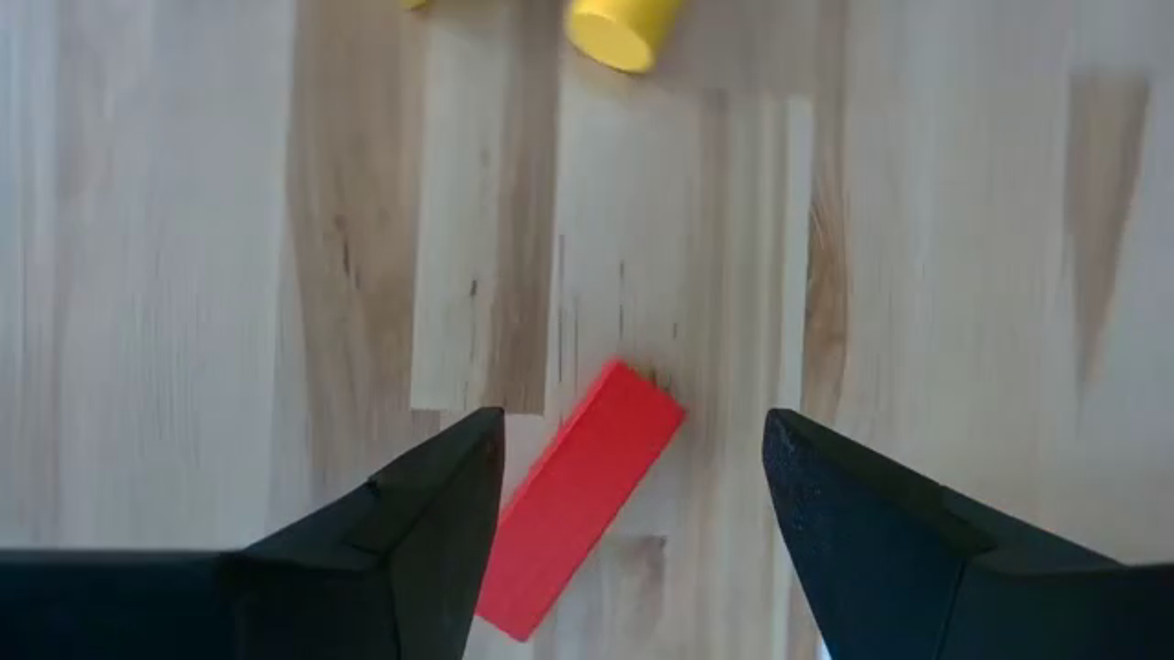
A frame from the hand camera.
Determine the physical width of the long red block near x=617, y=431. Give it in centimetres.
Roughly 2.9 centimetres.
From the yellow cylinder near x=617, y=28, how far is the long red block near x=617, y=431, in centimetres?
Around 12.0 centimetres, point to point.
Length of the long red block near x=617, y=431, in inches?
It's 3.4 inches long.
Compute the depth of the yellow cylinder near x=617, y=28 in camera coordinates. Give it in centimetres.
The depth is 17.4 centimetres.
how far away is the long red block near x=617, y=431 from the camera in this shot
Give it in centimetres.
18.3 centimetres from the camera.
